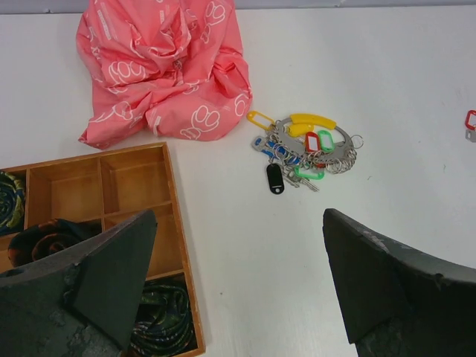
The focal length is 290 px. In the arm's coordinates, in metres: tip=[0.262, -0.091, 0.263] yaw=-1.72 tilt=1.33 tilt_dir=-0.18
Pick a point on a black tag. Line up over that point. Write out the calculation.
Black tag: at (273, 170)
Spot straight below the gripper: (223, 276)
Gap right in the picture ≈ 0.072 m
Gap up in the picture ≈ 0.151 m
Picture right, in the arm's axes = (cos(yaw), sin(yaw)) = (cos(-1.72), sin(-1.72)) = (-0.149, -0.989)
Picture up, in the arm's axes = (-sin(yaw), cos(yaw)) = (0.989, -0.149)
Move = gap right · picture right + gap up · picture up = 0.072 · (-0.149, -0.989) + 0.151 · (0.989, -0.149) = (0.139, -0.094) m
Target = tip + move = (0.262, -0.091) + (0.139, -0.094) = (0.401, -0.185) m
Length of the move = √(0.139² + (-0.094)²) = 0.168 m
Lined up before moving (within 0.02 m)? 0.168 ≥ 0.02, so no
